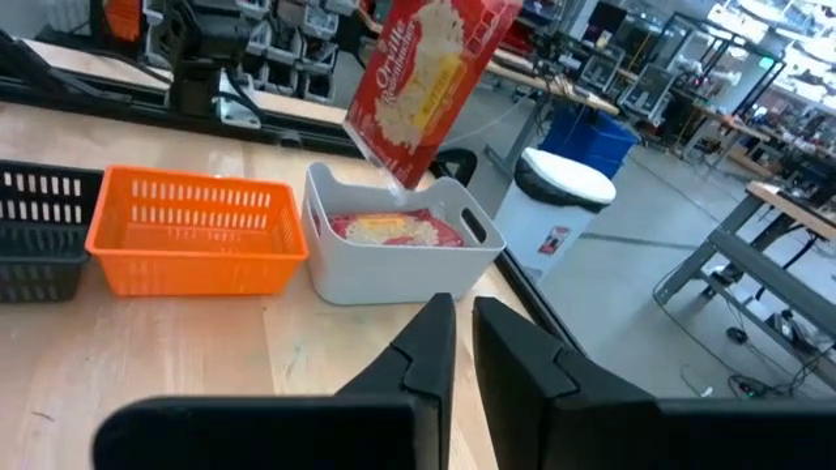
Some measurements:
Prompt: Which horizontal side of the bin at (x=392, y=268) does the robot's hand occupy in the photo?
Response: right

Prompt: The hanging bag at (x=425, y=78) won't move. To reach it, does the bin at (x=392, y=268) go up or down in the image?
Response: up

